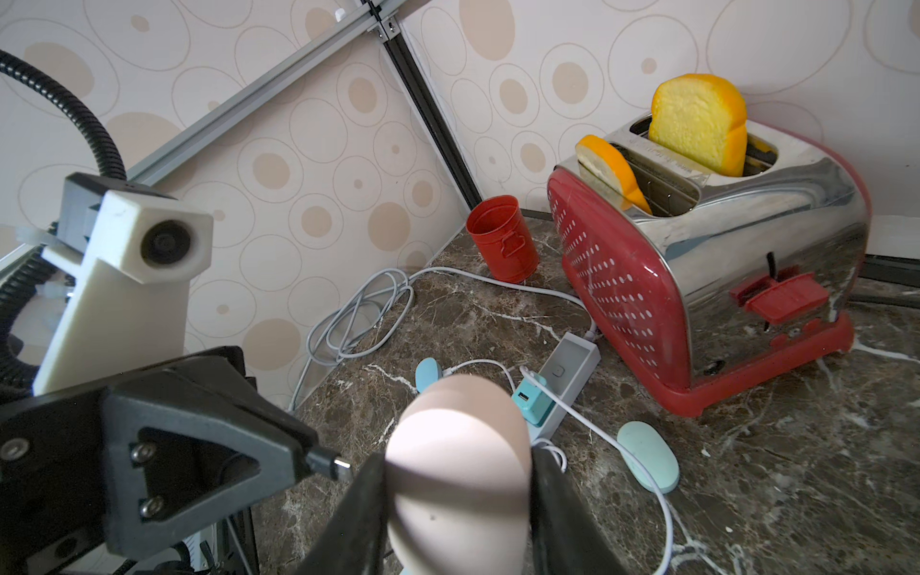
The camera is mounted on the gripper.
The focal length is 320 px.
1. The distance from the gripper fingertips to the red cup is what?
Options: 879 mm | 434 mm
434 mm
